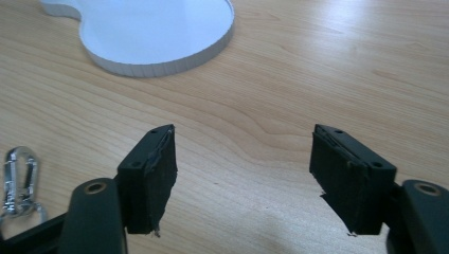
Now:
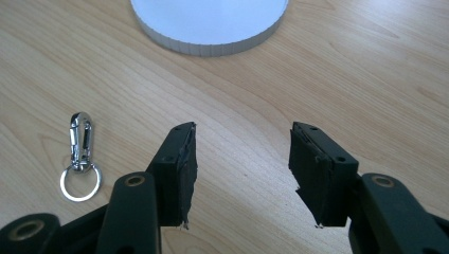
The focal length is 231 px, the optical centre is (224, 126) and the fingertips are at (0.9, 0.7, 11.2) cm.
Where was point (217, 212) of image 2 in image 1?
[188, 231]
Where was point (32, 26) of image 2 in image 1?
out of view
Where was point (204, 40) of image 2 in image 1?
[157, 59]
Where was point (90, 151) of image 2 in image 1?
[33, 190]
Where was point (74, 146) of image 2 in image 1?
[9, 183]
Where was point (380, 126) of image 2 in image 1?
[347, 110]
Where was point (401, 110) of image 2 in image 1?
[363, 92]
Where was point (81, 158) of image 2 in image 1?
[19, 197]
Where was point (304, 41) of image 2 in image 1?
[256, 49]
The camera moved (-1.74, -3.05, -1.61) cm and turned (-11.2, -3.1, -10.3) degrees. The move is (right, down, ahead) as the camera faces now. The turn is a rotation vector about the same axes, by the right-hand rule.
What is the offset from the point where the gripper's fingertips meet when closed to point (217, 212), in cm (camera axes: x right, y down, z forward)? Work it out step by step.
Same point in image 1: (188, 231)
Lens distortion: small
Without the rotation = (188, 231) rotated by (11.2, 3.1, 10.3) degrees = (190, 174)
Parallax in y = 174 - 212 = -38 px
Pixels from centre = 174 - 126 = 48 px
Depth = (focal length * move down - pixels from centre * move ahead) / parallax = (231 * (-3.05) - 48 * (-1.61)) / (-38) = (-704.55 - (-77.28)) / (-38) = -627.27 / (-38) = 16.5 cm
Right of the camera = (x - centre x) * depth / focal length = (217 - 224) * 16.5 / 231 = -0.5 cm
Down from the camera = (y - centre y) * depth / focal length = (212 - 126) * 16.5 / 231 = 6.1 cm
From the fingertips = (right, down, depth) - fingertips = (-0.5, 6.1, 16.5) - (0.9, 0.7, 11.2) = (-1.4, 5.4, 5.3) cm
Would the fingertips close on that exact spot? no
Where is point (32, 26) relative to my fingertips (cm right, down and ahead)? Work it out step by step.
Same point in image 1: out of view, so can't triangulate
Estimated depth ~ 23.5 cm
Right of the camera ~ -19.7 cm
Down from the camera ~ -10.3 cm
From the fingertips = (right, down, depth) - fingertips = (-19.7, -10.3, 23.5) - (0.9, 0.7, 11.2) = (-20.6, -11.0, 12.3) cm
Would the fingertips close on that exact spot? no
